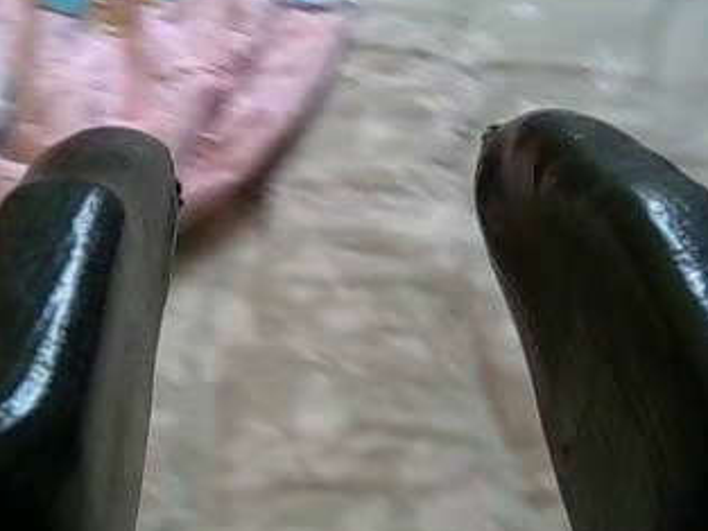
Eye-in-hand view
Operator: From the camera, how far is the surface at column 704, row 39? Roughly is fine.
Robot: About 67 cm
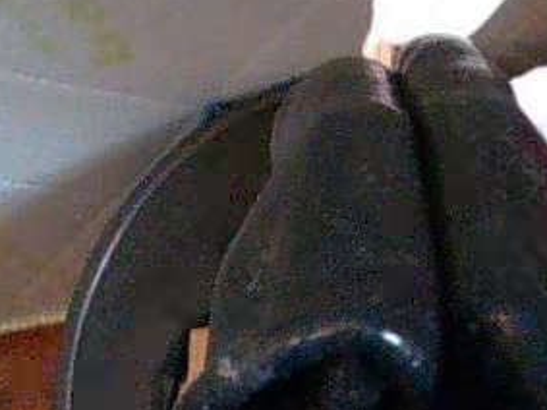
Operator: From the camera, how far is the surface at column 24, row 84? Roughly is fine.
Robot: About 34 cm
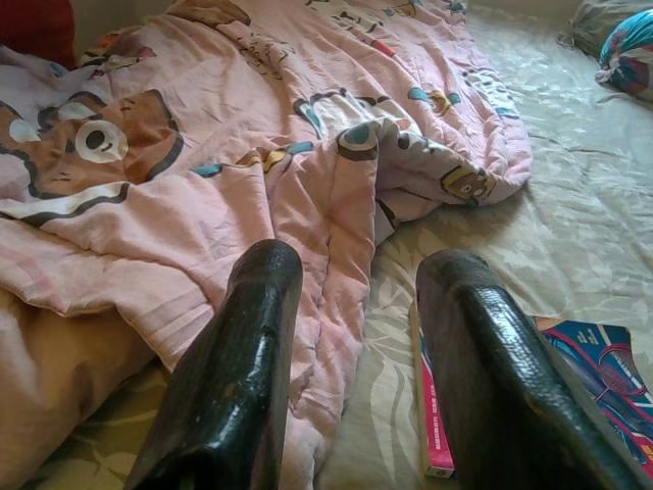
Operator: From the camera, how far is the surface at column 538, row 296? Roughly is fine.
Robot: About 42 cm
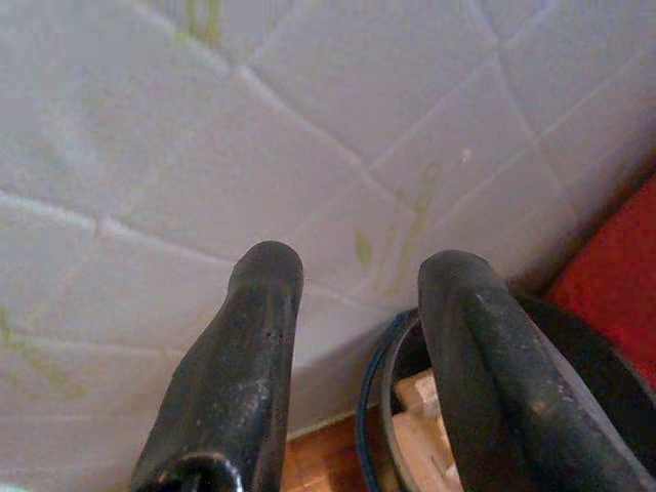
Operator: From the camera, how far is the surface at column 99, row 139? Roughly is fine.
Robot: About 18 cm
